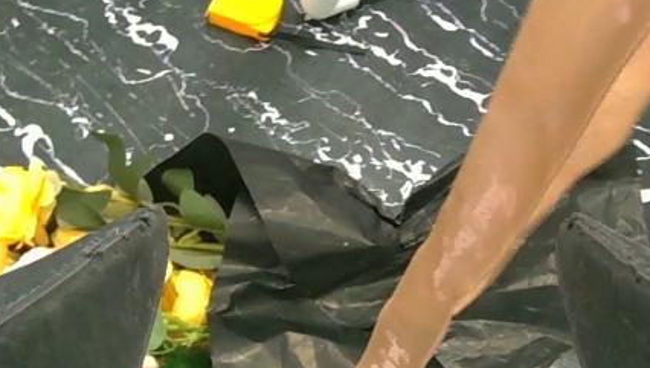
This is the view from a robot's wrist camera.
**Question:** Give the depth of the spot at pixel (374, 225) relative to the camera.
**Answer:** 42.7 cm.

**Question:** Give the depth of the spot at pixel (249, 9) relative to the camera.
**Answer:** 56.2 cm.

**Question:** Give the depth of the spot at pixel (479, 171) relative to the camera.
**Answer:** 13.3 cm.

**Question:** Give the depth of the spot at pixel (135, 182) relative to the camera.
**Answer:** 45.8 cm.

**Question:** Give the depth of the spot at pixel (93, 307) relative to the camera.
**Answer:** 11.5 cm.

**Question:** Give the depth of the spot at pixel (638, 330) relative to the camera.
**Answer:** 10.5 cm.

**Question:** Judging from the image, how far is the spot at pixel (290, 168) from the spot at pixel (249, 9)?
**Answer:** 19.7 cm.

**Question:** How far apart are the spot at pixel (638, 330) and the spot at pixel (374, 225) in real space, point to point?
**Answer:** 32.3 cm.

